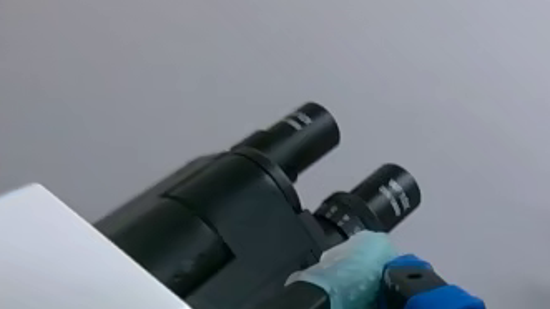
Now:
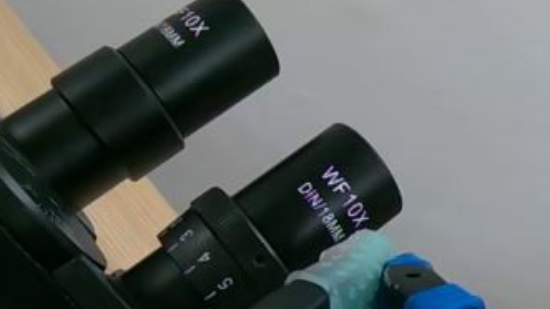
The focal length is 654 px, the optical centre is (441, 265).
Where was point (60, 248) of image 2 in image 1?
[297, 208]
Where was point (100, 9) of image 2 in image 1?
out of view
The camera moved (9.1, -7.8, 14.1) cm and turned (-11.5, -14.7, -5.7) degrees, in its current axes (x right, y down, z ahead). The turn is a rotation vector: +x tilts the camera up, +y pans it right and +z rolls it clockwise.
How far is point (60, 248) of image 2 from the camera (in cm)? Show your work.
Match in image 1: (297, 208)
Lens distortion: small
Corrected for the turn = (297, 208) rotated by (11.5, 14.7, 5.7) degrees = (478, 68)
Disparity in x = 478 - 60 = 418 px
Pixels from centre = 478 - 441 = 37 px
Depth = (focal length × move right - pixels from centre × move ahead) / disparity = (654 × 9.1 - 37 × 14.1) / 418 = (5951.4 - 521.7) / 418 = 5429.7 / 418 = 13.0 cm
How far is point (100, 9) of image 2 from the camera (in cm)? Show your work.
Match in image 1: out of view, so can't triangulate
Estimated depth ≈ 105.7 cm
